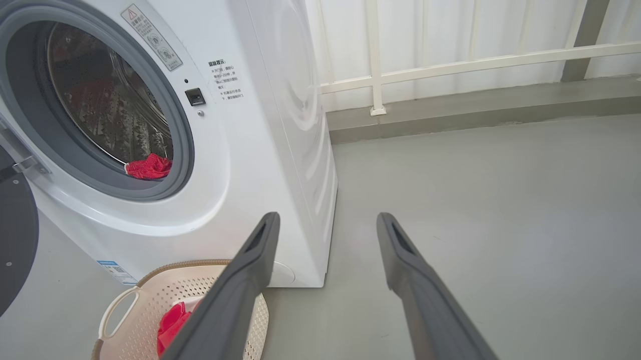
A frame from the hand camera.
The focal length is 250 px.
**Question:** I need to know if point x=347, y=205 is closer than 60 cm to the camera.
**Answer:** No

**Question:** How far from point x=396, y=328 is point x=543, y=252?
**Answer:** Approximately 35.8 cm

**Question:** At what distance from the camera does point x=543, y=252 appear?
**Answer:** Approximately 50.8 cm

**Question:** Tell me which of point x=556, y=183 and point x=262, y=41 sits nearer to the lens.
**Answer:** Point x=262, y=41

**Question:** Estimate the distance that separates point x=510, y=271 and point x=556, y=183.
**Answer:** Approximately 35.0 cm

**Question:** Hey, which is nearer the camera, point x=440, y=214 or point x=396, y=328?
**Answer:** Point x=396, y=328

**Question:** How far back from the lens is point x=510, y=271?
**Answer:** Approximately 49.2 cm

